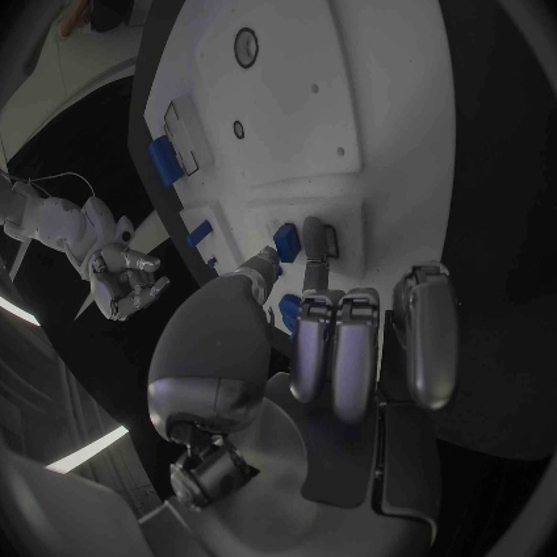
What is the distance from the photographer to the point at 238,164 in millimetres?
147

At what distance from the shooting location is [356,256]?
122 millimetres

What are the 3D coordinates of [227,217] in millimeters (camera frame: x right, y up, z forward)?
(-68, 65, 228)

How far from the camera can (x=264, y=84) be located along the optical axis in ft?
0.29

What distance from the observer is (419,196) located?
0.257 feet

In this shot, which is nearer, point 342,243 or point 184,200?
point 342,243

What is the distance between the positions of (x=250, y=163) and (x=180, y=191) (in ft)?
0.73

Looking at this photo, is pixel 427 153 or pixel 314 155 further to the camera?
pixel 314 155

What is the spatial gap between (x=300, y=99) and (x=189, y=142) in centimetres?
13.4

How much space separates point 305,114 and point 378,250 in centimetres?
8.8

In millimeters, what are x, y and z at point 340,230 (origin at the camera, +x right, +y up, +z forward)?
(43, 27, 119)

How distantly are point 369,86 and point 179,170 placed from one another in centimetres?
26.3

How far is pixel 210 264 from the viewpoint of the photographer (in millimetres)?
313

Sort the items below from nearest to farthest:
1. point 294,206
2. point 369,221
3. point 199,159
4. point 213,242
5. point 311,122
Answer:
point 311,122
point 369,221
point 294,206
point 199,159
point 213,242

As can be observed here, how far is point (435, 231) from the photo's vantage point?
8.1 centimetres

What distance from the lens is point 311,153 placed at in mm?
99

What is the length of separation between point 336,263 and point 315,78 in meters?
0.10

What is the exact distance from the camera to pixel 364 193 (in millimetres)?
101

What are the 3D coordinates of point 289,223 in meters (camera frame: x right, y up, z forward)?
(0.009, 0.037, 0.149)

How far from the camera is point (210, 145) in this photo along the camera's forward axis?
0.551 feet

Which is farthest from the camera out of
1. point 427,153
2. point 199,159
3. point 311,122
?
point 199,159

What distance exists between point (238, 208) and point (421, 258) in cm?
18.5

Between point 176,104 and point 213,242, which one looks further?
point 213,242
